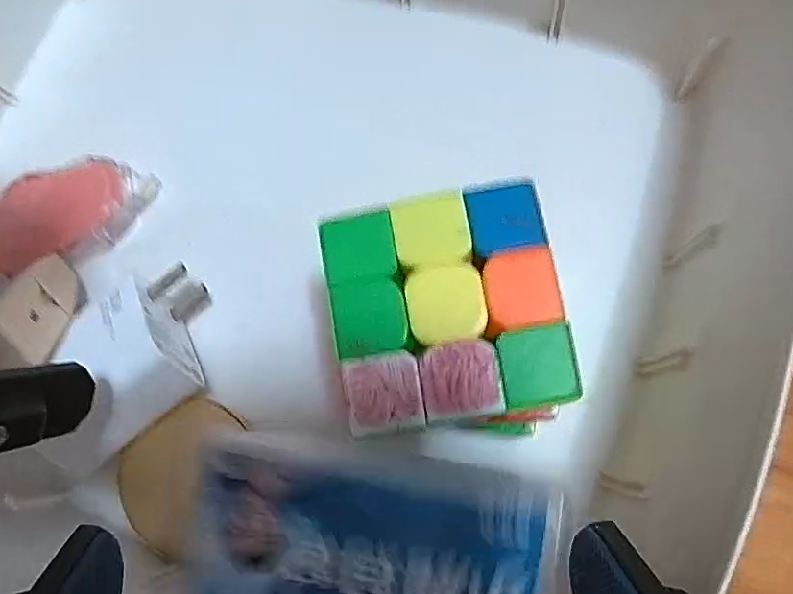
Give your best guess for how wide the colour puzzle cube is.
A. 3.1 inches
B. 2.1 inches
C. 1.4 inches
B
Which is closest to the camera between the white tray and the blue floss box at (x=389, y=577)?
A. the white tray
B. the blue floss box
B
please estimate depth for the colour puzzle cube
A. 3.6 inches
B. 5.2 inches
B
